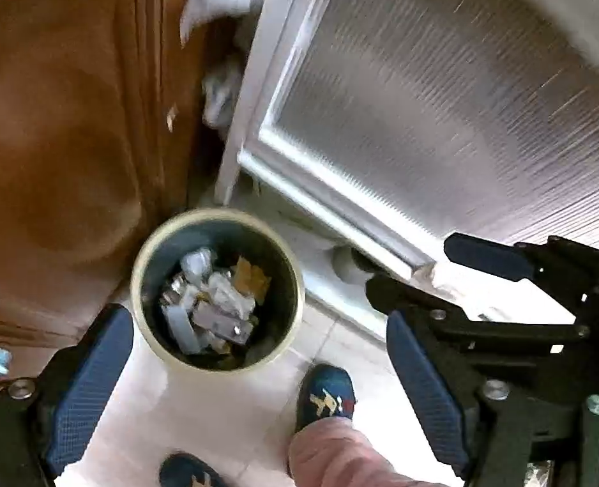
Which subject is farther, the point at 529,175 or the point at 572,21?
the point at 529,175

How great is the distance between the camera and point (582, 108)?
7.15 inches

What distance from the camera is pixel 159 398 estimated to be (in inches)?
29.11

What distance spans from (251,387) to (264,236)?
1.234 ft

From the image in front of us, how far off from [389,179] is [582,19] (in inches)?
9.63

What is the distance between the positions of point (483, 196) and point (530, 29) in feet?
0.550

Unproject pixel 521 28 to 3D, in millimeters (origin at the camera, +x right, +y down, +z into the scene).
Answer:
(122, -110, 163)

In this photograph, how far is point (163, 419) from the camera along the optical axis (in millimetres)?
731

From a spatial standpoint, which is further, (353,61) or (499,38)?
(353,61)

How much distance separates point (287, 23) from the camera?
25.1 cm

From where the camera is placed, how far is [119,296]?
63.9 centimetres

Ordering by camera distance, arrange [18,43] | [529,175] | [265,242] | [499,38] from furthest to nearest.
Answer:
[265,242], [529,175], [499,38], [18,43]

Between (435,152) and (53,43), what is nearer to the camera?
(53,43)

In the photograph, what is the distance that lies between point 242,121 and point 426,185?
0.627 feet

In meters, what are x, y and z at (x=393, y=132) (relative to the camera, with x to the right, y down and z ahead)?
(0.079, -0.090, 0.308)

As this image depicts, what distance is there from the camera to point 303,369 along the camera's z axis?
0.830 meters

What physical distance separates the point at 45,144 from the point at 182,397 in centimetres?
67.7

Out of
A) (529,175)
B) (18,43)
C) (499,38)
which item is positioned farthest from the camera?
(529,175)

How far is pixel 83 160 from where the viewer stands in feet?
0.864

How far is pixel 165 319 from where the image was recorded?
2.237 ft

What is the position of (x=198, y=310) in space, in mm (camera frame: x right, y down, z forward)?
(-185, 126, 707)

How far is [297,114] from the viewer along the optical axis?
0.353 meters

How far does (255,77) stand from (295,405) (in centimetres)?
69.9
